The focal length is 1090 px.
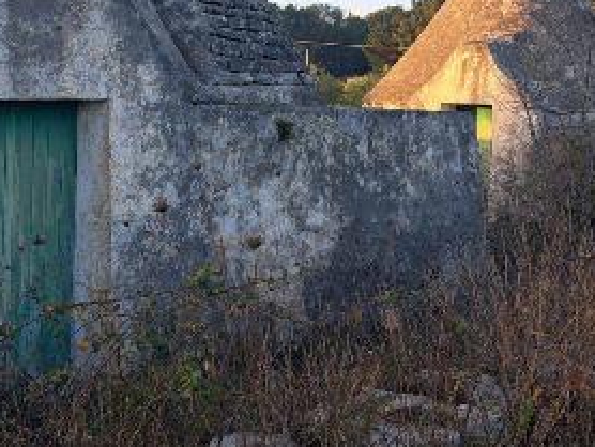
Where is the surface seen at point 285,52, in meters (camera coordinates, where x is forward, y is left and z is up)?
(8.74, 0.10, 1.39)

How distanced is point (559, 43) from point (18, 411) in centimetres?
1041

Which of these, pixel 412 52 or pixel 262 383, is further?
pixel 412 52

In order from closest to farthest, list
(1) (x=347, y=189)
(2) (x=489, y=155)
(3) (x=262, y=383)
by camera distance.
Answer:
(3) (x=262, y=383) → (1) (x=347, y=189) → (2) (x=489, y=155)

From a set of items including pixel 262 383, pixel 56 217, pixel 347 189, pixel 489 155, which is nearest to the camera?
pixel 262 383

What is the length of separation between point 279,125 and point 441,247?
196 cm

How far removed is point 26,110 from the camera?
598cm

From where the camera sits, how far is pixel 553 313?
6053 mm

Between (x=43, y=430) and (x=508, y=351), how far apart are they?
2.27m

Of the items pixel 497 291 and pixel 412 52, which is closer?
pixel 497 291

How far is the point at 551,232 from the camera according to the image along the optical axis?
8799mm

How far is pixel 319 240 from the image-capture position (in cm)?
737

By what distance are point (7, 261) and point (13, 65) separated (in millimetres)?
1118

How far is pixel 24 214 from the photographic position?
6.06m

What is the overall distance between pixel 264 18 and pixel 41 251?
11.2 feet

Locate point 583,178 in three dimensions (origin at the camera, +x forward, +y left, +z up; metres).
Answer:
(10.00, -2.60, 0.42)

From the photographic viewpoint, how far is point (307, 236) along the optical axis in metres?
7.28

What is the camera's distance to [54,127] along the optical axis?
6122mm

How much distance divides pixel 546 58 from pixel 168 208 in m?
8.15

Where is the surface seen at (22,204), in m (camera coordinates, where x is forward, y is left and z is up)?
(6.05, 1.54, 0.11)

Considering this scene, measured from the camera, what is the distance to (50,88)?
5.82m

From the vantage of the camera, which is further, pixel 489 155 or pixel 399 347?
pixel 489 155

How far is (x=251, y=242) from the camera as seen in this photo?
5.76m
